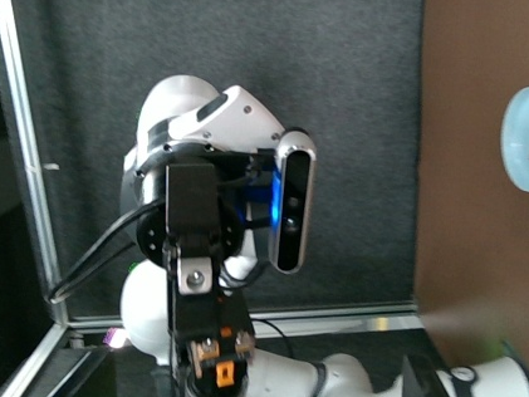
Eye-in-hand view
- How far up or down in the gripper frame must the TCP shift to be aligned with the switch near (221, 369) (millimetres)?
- 47 mm down
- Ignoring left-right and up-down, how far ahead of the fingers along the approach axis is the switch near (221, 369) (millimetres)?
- around 88 mm
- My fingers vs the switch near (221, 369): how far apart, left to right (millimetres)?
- 28 mm left
